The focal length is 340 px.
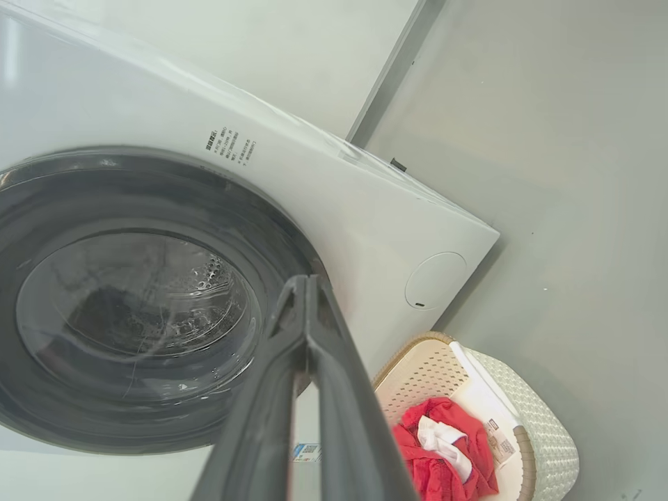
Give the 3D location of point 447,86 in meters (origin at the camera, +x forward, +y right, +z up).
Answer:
(0.876, 0.279, 0.401)

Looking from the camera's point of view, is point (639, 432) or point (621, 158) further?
point (621, 158)

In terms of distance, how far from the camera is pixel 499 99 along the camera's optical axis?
703mm

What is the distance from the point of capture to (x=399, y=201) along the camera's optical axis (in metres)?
0.469

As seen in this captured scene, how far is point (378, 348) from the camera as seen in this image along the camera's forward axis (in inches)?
22.64

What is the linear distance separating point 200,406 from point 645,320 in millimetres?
626

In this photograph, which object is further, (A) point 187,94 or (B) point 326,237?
(B) point 326,237

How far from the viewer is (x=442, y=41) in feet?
3.139

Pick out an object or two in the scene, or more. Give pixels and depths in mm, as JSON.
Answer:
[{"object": "laundry basket", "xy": [538, 424], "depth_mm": 318}]

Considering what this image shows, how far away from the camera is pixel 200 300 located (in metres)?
0.496

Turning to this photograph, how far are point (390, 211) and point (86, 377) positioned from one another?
501 mm

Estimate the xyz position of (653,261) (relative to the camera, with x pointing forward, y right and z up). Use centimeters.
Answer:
(39.2, 36.7, -1.2)

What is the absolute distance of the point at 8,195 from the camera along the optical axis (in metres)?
0.310

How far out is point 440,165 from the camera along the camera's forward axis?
0.803 meters

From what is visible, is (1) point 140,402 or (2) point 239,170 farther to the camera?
(1) point 140,402

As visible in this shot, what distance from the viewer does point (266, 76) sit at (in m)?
0.891

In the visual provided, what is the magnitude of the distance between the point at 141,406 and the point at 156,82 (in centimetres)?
47.5

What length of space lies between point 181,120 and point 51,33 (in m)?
0.125
